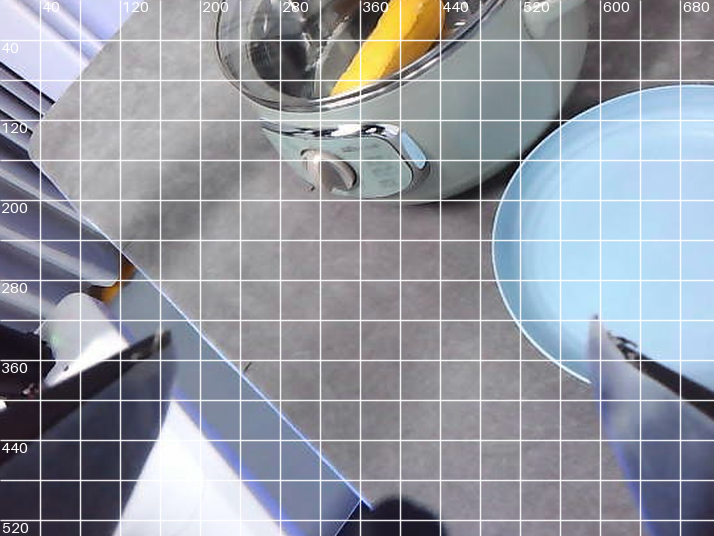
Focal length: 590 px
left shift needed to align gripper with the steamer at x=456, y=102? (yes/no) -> No.
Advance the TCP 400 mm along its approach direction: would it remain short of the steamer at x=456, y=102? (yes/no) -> No.
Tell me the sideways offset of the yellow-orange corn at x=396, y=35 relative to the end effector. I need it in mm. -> 8 mm to the right.
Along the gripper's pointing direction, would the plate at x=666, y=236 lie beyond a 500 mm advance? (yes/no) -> No.
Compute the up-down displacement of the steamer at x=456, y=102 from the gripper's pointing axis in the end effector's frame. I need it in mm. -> 17 mm up.
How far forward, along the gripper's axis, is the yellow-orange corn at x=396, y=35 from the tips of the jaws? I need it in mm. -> Approximately 333 mm.
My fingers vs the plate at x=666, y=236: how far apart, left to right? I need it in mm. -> 168 mm to the right.
